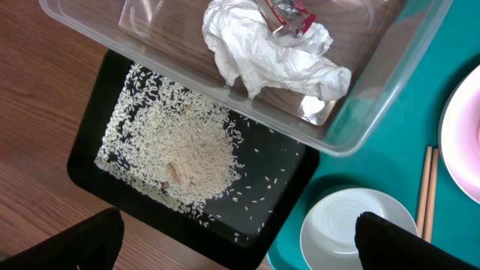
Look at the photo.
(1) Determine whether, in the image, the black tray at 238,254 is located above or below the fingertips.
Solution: In the image, the black tray at 238,254 is below the fingertips.
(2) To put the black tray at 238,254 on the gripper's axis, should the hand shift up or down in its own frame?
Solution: Shift down.
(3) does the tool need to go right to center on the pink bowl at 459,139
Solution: yes
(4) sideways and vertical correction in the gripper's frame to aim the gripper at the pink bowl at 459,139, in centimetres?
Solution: It's 23.8 centimetres right and 4.7 centimetres down.
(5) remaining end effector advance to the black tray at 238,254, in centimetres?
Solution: Estimated 15.0 centimetres.
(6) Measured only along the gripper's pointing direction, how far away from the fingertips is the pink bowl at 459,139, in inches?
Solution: 6.5 inches ahead.
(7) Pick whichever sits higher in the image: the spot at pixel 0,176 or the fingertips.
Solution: The spot at pixel 0,176 is higher in the image.
